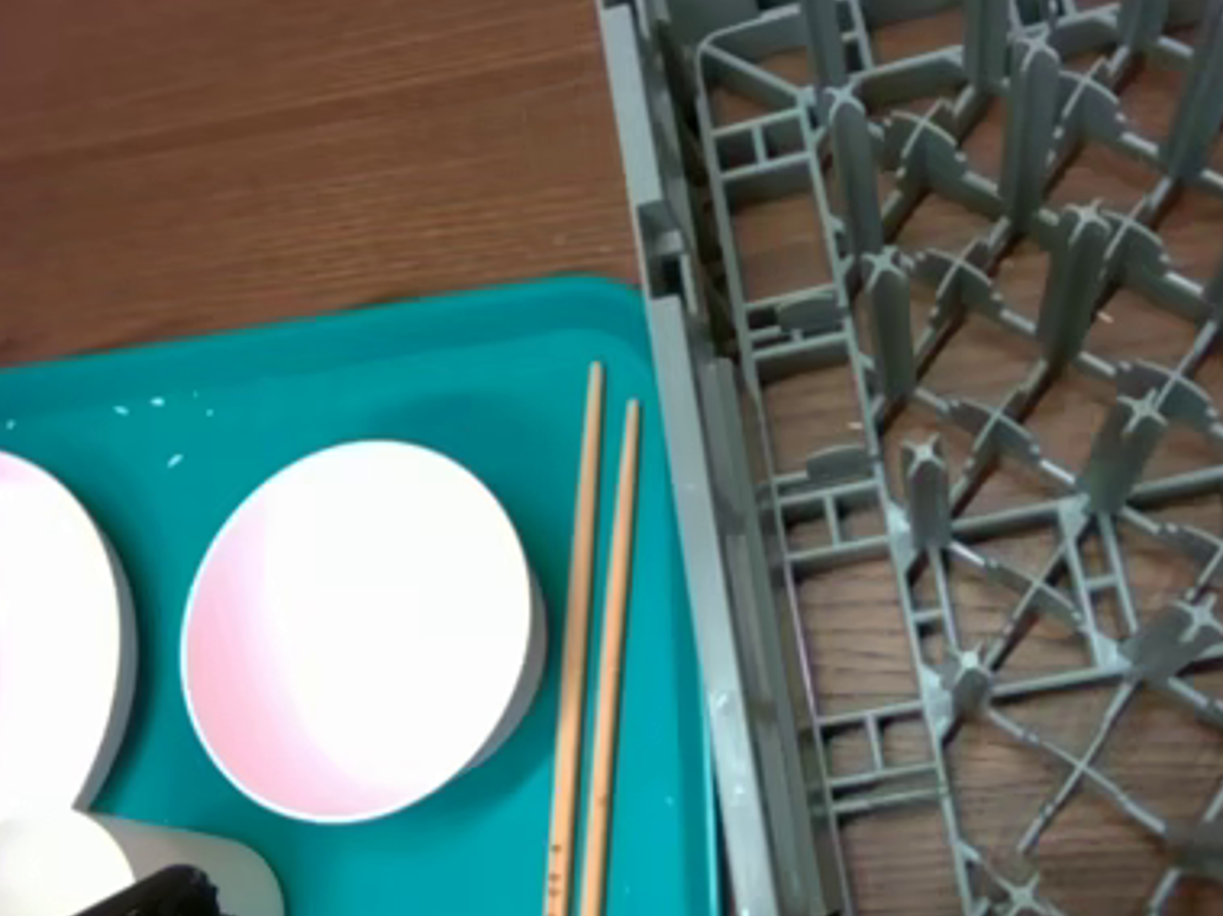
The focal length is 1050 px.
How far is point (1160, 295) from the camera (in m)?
0.340
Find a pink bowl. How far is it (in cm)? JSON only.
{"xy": [359, 630], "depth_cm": 36.6}
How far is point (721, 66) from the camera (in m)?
0.388
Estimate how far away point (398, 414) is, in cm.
39.8
